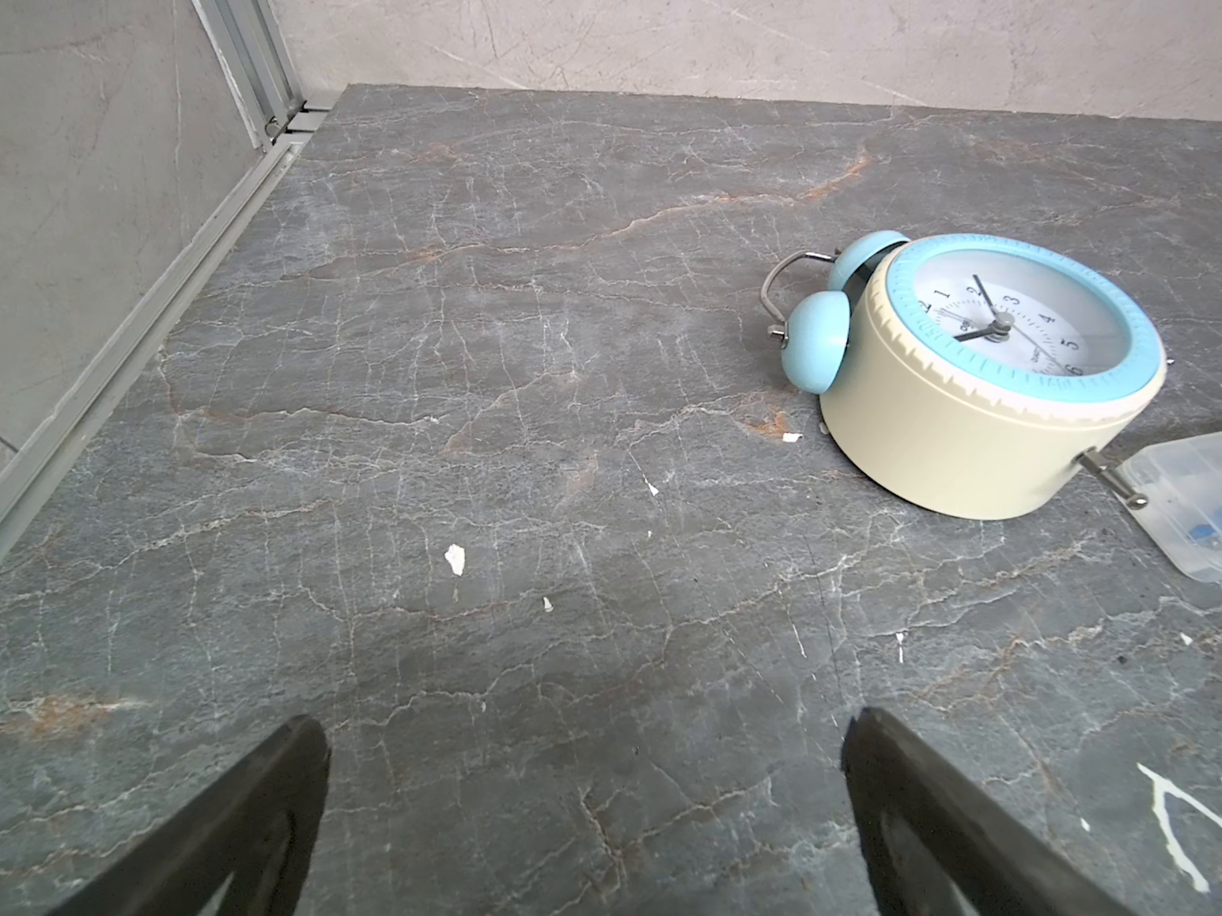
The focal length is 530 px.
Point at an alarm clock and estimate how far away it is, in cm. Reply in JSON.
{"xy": [981, 364], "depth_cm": 14.8}
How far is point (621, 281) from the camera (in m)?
0.25
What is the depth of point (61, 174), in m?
0.26
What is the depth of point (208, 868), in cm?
6.6
